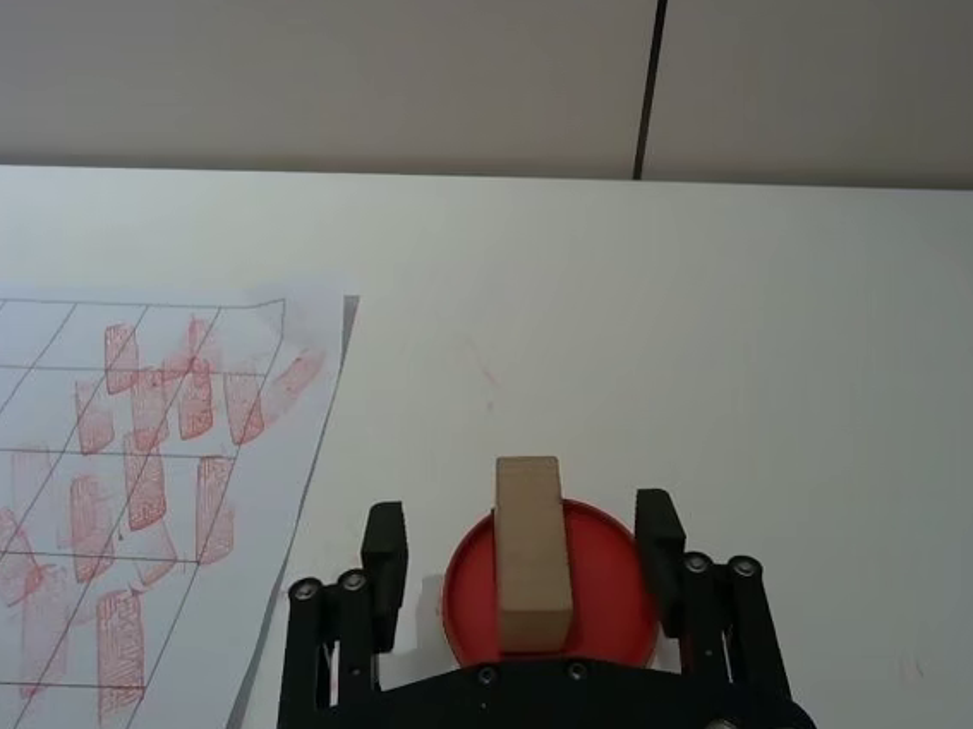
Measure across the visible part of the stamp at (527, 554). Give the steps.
Actual size ≈ 1.7 cm
Edges: (496, 556), (567, 553)
Size in the image = √((567 − 496)² + (556 − 553)²) = 71 px
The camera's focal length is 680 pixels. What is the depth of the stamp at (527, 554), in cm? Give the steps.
Depth = focal length × actual size ÷ size in the image = 680 × 1.7 ÷ 71 = 16.3 cm
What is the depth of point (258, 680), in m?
0.197
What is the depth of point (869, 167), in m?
0.338
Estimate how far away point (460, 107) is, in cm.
33.4
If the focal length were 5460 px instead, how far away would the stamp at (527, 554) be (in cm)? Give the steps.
Depth = focal length × actual size ÷ size in the image = 5460 × 1.7 ÷ 71 = 130.7 cm
